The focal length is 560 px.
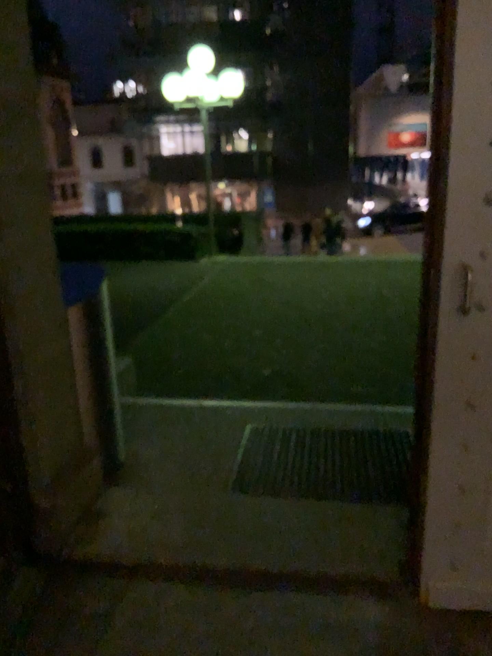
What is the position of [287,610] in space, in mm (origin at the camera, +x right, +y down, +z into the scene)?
(145, 998, 1921)

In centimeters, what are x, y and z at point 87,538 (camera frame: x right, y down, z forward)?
(-65, 90, 230)

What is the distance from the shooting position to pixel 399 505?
2.48m

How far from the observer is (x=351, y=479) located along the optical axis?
2.66 m

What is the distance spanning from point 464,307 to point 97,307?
5.43ft

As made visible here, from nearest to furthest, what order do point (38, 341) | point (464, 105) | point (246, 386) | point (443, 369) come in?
1. point (464, 105)
2. point (443, 369)
3. point (38, 341)
4. point (246, 386)

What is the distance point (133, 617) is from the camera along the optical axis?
6.28 ft

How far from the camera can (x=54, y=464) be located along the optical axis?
7.54 ft

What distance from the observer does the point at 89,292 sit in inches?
99.2

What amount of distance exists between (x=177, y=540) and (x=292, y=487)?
2.04ft

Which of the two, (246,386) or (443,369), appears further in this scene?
(246,386)

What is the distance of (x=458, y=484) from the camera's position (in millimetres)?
1784

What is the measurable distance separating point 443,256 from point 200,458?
5.92 ft

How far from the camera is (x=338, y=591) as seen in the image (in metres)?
1.98

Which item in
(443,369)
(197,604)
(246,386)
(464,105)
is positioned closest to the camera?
(464,105)

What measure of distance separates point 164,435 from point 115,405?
458 mm

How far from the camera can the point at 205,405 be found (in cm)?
378

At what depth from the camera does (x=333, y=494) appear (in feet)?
8.35

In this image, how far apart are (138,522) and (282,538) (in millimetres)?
619

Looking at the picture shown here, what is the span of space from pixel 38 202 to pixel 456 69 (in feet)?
4.87

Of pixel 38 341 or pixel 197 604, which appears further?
pixel 38 341

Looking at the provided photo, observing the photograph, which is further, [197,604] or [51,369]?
[51,369]

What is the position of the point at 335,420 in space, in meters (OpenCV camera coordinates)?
(0.55, 0.60, 3.37)
